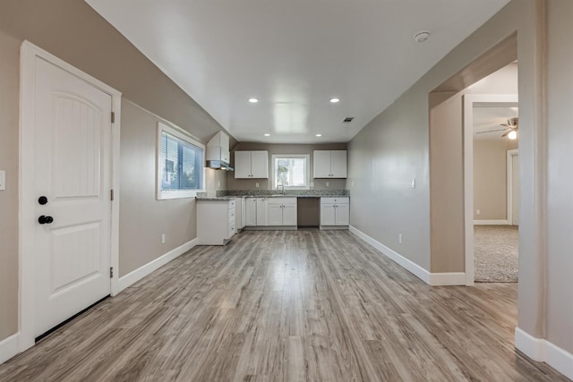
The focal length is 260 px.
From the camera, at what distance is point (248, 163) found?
7012mm

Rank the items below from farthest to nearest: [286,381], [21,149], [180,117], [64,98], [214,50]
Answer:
[180,117] → [214,50] → [64,98] → [21,149] → [286,381]

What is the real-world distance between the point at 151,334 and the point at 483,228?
301 inches

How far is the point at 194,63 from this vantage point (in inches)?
105

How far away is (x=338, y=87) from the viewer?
3.27 m

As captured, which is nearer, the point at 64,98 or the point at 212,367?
the point at 212,367

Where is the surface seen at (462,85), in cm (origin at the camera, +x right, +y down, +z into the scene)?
(177, -106, 259)

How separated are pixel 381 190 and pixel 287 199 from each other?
2.87 m

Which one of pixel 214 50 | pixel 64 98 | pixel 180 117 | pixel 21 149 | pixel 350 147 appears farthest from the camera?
pixel 350 147

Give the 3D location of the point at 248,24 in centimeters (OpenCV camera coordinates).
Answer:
(-30, -132, 203)

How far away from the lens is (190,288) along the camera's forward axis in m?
2.66

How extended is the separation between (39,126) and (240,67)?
5.86 feet

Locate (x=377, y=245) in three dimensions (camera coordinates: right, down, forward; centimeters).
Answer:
(155, 93, 439)

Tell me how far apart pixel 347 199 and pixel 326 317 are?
15.8 feet

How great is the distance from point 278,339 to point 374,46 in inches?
100

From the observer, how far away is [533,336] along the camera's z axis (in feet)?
5.09

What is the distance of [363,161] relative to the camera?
216 inches

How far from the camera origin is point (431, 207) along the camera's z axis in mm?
2771

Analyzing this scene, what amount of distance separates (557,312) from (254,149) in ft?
21.1

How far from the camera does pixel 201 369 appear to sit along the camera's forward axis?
1447mm

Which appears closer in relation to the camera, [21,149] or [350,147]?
[21,149]

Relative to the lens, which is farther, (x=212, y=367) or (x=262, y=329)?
(x=262, y=329)

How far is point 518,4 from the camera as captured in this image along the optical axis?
64.7 inches
